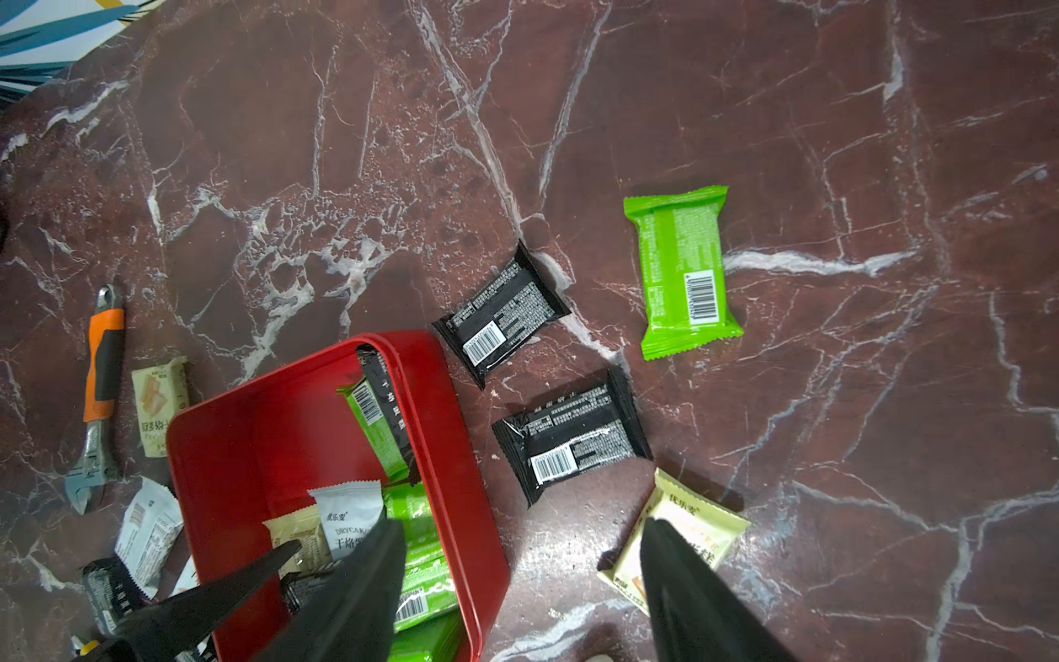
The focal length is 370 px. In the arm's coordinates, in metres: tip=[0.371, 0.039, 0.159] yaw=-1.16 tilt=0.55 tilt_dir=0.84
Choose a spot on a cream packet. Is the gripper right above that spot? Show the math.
Cream packet: pixel (707, 525)
Spot straight below the gripper: (577, 424)
Offset right in the picture: about 0.072 m
Offset up in the picture: about -0.048 m
Picture right, in the arm's axes = (cos(yaw), sin(yaw)) = (cos(-1.16), sin(-1.16)) = (0.399, -0.917)
Picture up, in the arm's axes = (-sin(yaw), cos(yaw)) = (0.917, 0.399)
Move = offset right * picture right + offset up * picture up = 0.072 * (0.399, -0.917) + (-0.048) * (0.917, 0.399) = (-0.015, -0.085) m
Target = tip + move = (0.371, 0.039) + (-0.015, -0.085) = (0.356, -0.046) m
Length of the move = sqrt((-0.015)^2 + (-0.085)^2) = 0.086 m
Lined up (within 0.02 m)? 0.086 >= 0.02, so no
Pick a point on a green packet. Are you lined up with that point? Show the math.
Green packet: pixel (689, 315)
Spot straight below the gripper: (577, 424)
Offset right in the picture: about 0.062 m
Offset up in the picture: about 0.060 m
Picture right, in the arm's axes = (cos(yaw), sin(yaw)) = (cos(-1.16), sin(-1.16)) = (0.399, -0.917)
Picture up, in the arm's axes = (-sin(yaw), cos(yaw)) = (0.917, 0.399)
Move = offset right * picture right + offset up * picture up = 0.062 * (0.399, -0.917) + 0.060 * (0.917, 0.399) = (0.080, -0.033) m
Target = tip + move = (0.371, 0.039) + (0.080, -0.033) = (0.451, 0.006) m
Length of the move = sqrt(0.080^2 + (-0.033)^2) = 0.087 m
Lined up (within 0.02 m)? 0.087 >= 0.02, so no
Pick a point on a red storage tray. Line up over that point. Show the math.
Red storage tray: pixel (273, 439)
Spot straight below the gripper: (577, 424)
Offset right in the picture: about -0.243 m
Offset up in the picture: about -0.029 m
Picture right, in the arm's axes = (cos(yaw), sin(yaw)) = (cos(-1.16), sin(-1.16)) = (0.399, -0.917)
Picture up, in the arm's axes = (-sin(yaw), cos(yaw)) = (0.917, 0.399)
Move = offset right * picture right + offset up * picture up = -0.243 * (0.399, -0.917) + (-0.029) * (0.917, 0.399) = (-0.124, 0.211) m
Target = tip + move = (0.371, 0.039) + (-0.124, 0.211) = (0.247, 0.250) m
Length of the move = sqrt((-0.124)^2 + 0.211^2) = 0.245 m
Lined up already (within 0.02 m)? 0.245 >= 0.02, so no
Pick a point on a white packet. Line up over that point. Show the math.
White packet: pixel (351, 502)
Spot straight below the gripper: (577, 424)
Offset right in the picture: about -0.152 m
Offset up in the picture: about -0.056 m
Picture right, in the arm's axes = (cos(yaw), sin(yaw)) = (cos(-1.16), sin(-1.16)) = (0.399, -0.917)
Picture up, in the arm's axes = (-sin(yaw), cos(yaw)) = (0.917, 0.399)
Move = offset right * picture right + offset up * picture up = -0.152 * (0.399, -0.917) + (-0.056) * (0.917, 0.399) = (-0.112, 0.117) m
Target = tip + move = (0.371, 0.039) + (-0.112, 0.117) = (0.259, 0.156) m
Length of the move = sqrt((-0.112)^2 + 0.117^2) = 0.162 m
Lined up already (within 0.02 m)? 0.162 >= 0.02, so no
